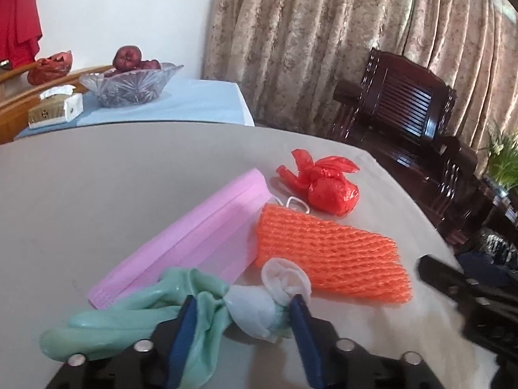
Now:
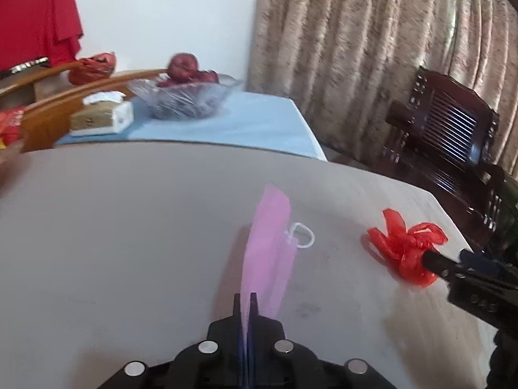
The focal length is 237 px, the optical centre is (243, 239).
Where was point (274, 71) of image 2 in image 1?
[228, 60]
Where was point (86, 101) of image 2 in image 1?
[42, 96]
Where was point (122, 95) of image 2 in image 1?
[73, 88]
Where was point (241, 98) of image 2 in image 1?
[187, 84]
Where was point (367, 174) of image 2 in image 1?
[294, 135]
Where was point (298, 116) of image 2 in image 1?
[237, 94]
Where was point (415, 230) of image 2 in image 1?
[323, 162]
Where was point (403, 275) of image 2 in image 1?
[315, 205]
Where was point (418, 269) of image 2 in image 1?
[328, 195]
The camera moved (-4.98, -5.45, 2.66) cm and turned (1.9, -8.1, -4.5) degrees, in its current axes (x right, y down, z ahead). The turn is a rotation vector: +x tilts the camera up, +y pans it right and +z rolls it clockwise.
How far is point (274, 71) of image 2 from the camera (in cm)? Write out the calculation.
Match in image 1: (228, 60)
Lens distortion: too large to triangulate
Estimated depth ≈ 178.1 cm
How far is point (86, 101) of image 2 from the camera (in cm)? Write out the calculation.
Match in image 1: (42, 96)
Lens distortion: too large to triangulate
Estimated depth ≈ 35.7 cm
